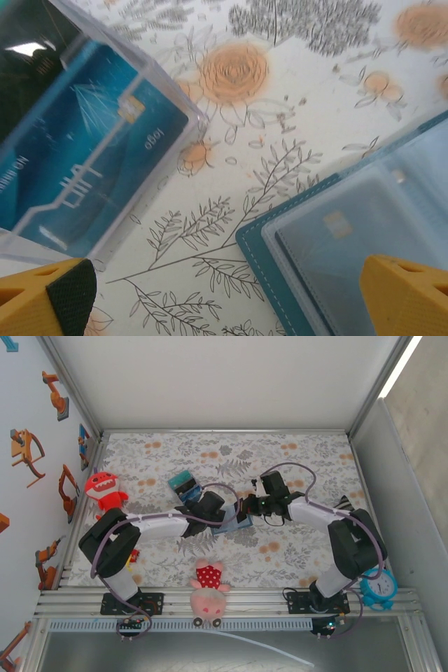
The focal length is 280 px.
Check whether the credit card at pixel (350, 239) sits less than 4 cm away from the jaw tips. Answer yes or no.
no
